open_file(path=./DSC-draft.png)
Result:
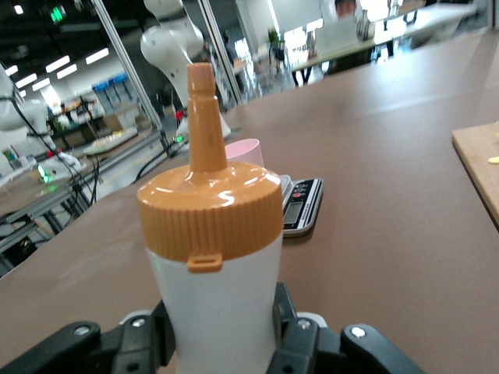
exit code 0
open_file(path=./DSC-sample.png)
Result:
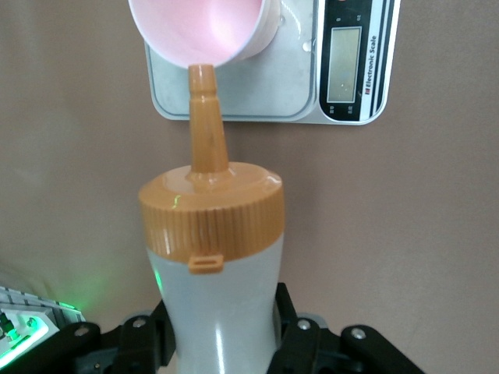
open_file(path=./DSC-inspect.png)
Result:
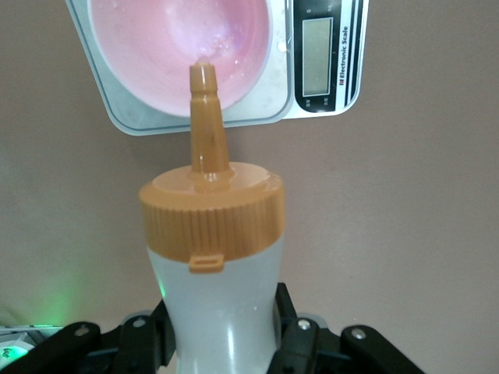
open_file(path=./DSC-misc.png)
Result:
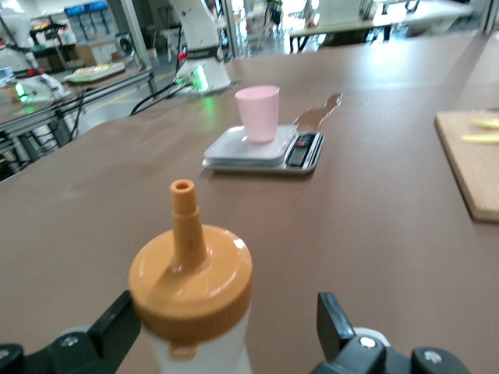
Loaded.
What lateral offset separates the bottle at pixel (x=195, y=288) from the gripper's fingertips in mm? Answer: 8 to the left
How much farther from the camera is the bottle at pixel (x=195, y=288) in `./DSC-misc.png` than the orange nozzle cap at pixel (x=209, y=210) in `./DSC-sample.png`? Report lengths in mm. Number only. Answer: 23
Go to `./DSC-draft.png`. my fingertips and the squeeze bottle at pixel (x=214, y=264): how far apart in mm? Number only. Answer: 89
